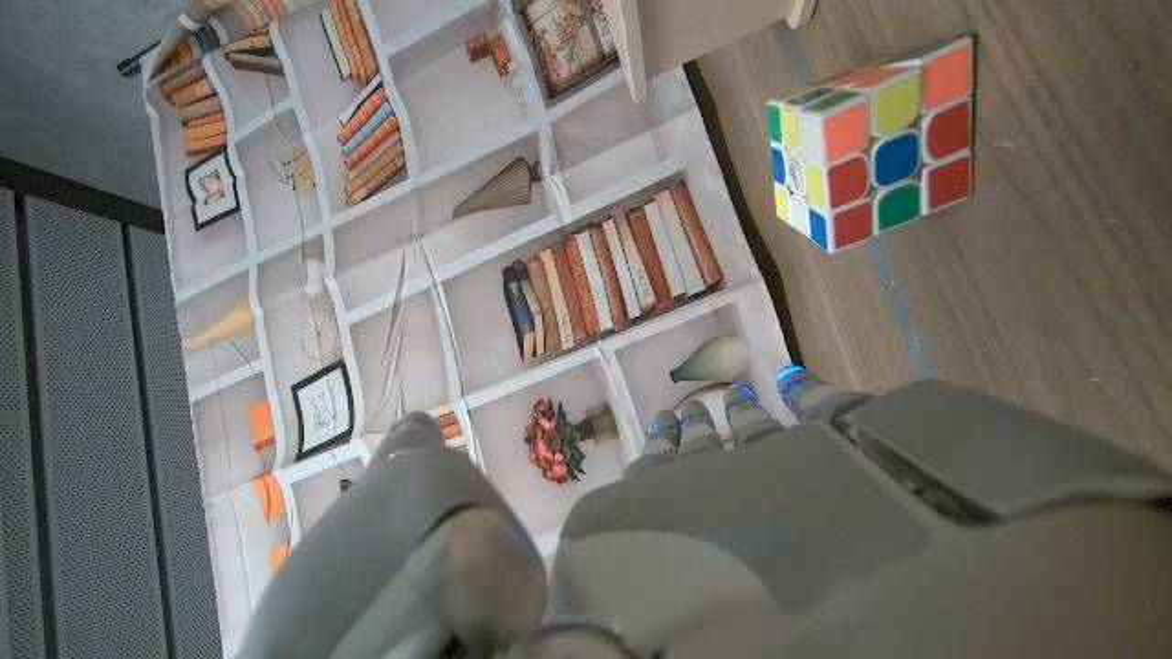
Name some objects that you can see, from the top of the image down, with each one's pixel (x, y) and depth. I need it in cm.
1. rubik's cube: [857, 156], 16.1 cm
2. printed bookshelf backdrop: [466, 213], 55.4 cm

